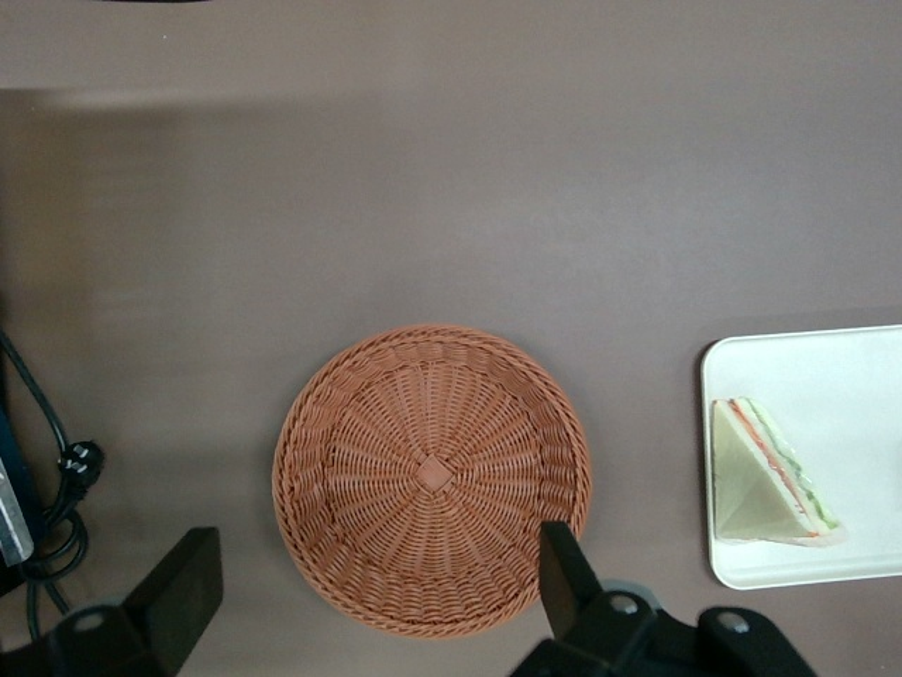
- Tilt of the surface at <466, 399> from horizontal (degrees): 3
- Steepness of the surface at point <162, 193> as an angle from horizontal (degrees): 0
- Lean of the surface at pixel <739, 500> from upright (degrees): 17
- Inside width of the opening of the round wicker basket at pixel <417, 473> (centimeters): 27.3
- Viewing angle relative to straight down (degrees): 3
